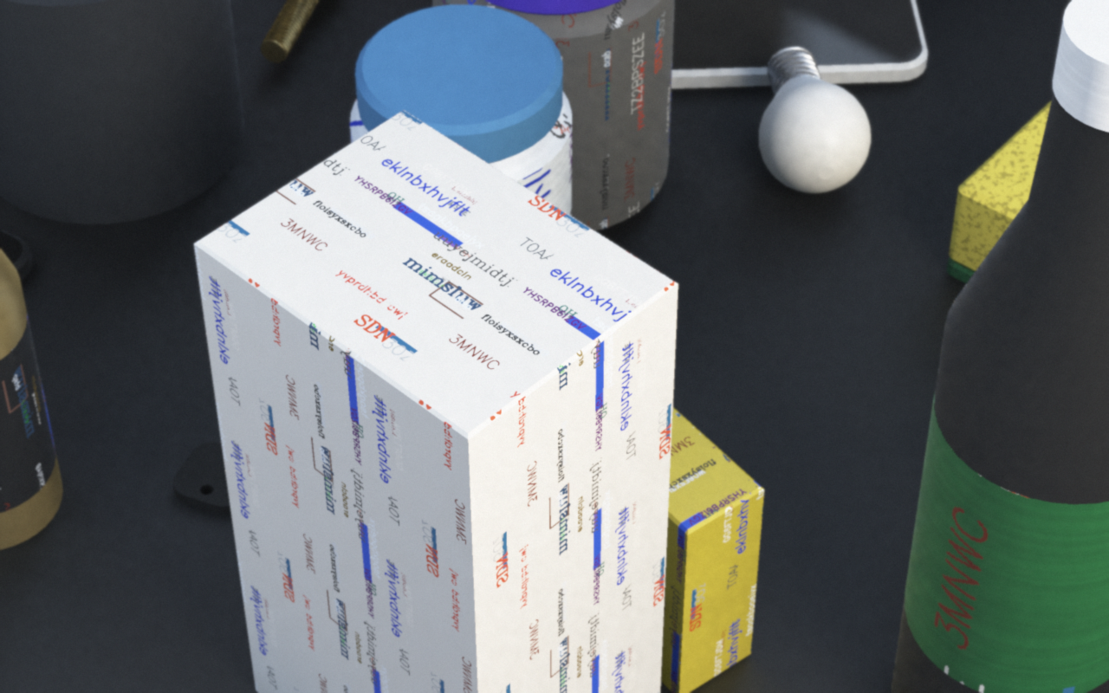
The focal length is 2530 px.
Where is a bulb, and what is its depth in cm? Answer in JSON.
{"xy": [811, 126], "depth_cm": 81.5}
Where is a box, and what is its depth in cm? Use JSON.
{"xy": [440, 430], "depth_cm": 54.0}
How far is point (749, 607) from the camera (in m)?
0.686
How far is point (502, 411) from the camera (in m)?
0.538
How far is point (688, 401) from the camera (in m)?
0.772
